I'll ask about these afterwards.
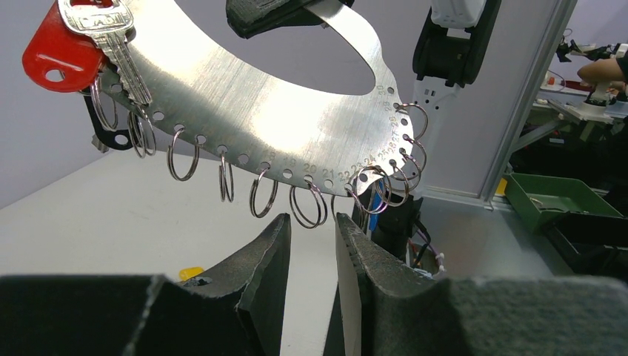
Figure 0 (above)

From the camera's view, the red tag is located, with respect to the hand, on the left.
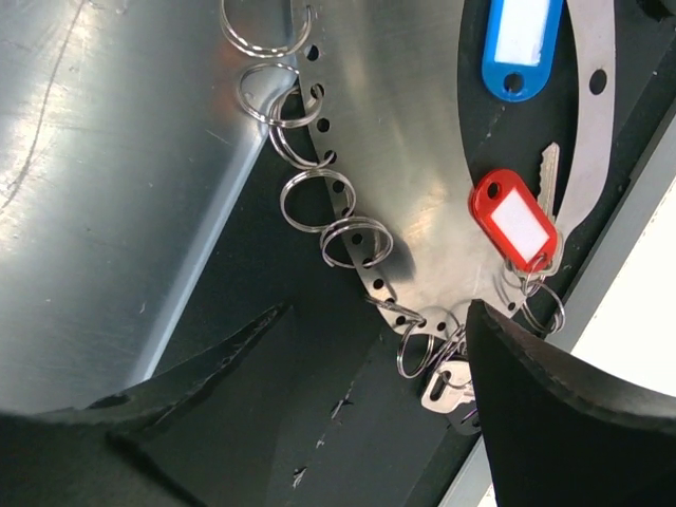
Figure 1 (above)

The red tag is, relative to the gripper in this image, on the right.
